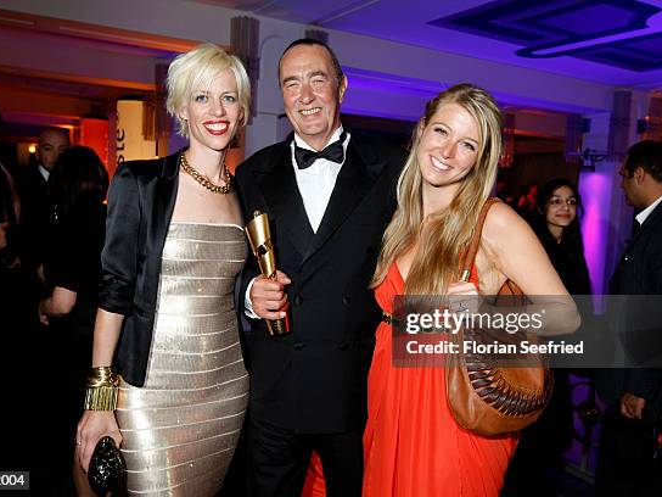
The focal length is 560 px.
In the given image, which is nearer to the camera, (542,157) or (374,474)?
(374,474)

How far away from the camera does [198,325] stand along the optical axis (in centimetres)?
195

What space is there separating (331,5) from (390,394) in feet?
17.5

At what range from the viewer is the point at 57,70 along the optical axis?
8.51 m

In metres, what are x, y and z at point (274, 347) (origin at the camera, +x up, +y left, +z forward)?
(-0.39, 0.22, 2.17)

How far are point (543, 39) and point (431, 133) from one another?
653 cm

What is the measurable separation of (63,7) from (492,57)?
6096 millimetres

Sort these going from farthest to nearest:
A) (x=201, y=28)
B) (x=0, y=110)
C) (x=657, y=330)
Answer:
1. (x=0, y=110)
2. (x=201, y=28)
3. (x=657, y=330)

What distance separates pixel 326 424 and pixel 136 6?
17.9 feet

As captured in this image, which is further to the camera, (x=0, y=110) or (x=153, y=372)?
(x=0, y=110)

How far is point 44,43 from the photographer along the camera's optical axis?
8.38 meters

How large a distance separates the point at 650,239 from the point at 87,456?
122 inches

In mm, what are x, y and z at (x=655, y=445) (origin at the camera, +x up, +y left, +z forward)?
(-1129, -1863, 3236)

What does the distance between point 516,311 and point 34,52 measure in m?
8.76

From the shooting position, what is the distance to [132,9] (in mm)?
5965

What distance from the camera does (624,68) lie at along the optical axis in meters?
9.19

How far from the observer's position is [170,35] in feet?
20.4

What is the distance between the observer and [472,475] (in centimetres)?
187

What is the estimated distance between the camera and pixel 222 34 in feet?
21.5

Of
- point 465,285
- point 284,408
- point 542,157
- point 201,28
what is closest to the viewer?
point 465,285

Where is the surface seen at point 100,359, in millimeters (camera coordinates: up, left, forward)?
(-377, 781, 1885)

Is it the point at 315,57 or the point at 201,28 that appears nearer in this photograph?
the point at 315,57

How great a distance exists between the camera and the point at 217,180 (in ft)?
6.88
